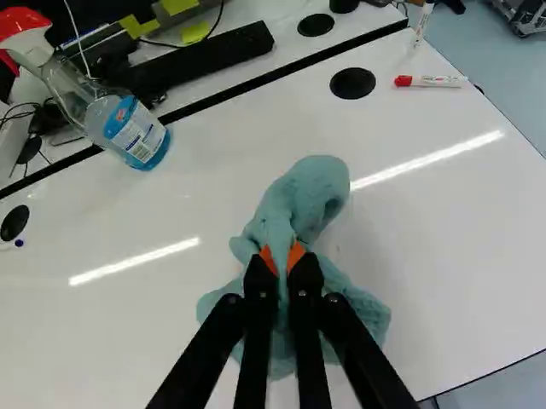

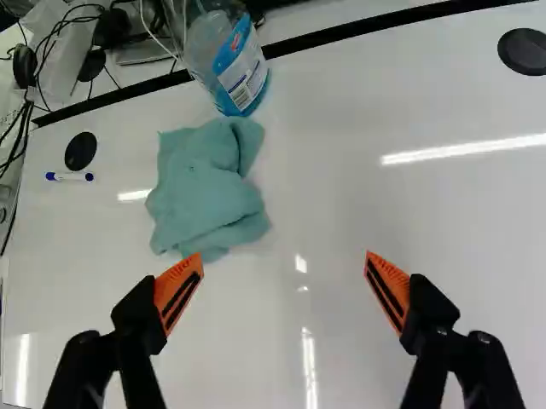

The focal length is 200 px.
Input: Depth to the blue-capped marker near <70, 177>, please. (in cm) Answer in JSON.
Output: {"result_cm": 40.6}
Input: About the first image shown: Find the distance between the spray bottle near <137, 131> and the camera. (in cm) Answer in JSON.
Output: {"result_cm": 37.4}
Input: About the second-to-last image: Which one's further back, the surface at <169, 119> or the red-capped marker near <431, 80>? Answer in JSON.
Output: {"result": "surface at <169, 119>"}
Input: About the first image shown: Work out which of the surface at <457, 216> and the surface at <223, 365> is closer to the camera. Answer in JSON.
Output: {"result": "surface at <223, 365>"}
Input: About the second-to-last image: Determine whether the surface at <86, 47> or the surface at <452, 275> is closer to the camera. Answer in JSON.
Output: {"result": "surface at <452, 275>"}
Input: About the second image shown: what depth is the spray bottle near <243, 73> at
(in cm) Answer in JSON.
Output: {"result_cm": 29.4}
